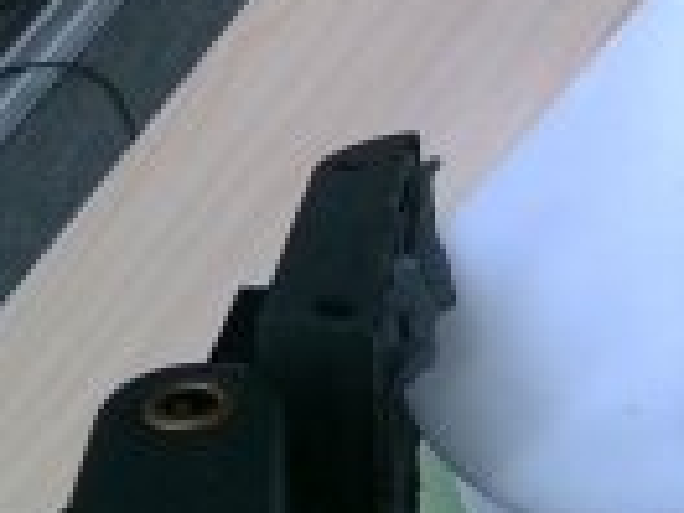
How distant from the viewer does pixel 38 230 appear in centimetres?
130.9

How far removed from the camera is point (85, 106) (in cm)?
134.3

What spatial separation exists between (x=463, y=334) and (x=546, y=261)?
1.0 centimetres

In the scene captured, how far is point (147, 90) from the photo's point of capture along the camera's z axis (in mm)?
1327

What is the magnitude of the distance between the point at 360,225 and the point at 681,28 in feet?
0.107

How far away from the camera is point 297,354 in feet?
0.260

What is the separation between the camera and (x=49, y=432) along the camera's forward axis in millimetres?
484

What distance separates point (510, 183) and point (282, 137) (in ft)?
1.313

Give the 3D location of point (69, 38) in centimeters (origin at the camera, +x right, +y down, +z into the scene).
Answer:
(-32.1, -26.3, 137.9)

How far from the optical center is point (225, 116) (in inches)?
20.06

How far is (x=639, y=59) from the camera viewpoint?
9.5 centimetres

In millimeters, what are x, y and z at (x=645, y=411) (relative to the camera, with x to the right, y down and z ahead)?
(25, 13, 90)

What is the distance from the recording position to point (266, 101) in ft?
1.660

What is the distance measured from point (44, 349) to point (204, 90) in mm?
132

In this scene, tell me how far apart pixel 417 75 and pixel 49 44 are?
0.990 metres

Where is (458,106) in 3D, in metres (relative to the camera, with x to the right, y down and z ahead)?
(0.051, -0.064, 0.476)

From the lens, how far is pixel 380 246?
0.292ft

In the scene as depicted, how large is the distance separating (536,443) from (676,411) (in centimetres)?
1.2
